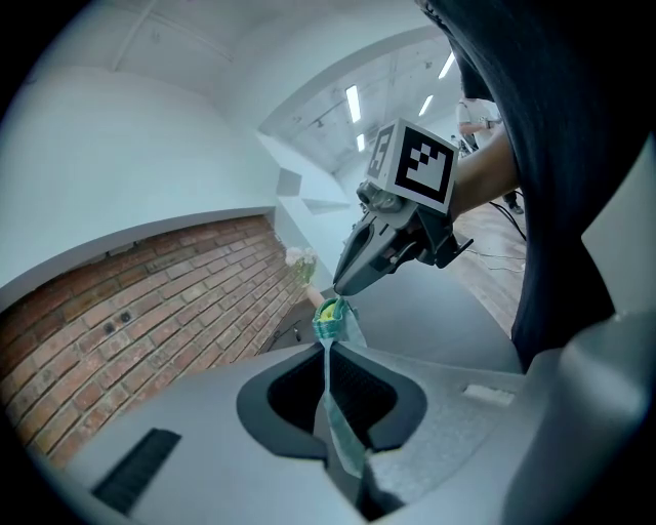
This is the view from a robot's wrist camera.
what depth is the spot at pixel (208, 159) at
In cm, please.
Roughly 69.6 cm.
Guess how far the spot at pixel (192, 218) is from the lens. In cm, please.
I'd say 54.2 cm.
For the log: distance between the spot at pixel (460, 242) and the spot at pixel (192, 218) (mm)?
They're about 869 mm apart.
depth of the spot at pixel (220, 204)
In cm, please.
Approximately 67.4 cm.
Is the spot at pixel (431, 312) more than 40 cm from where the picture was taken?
No.
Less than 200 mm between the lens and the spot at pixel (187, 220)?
No.
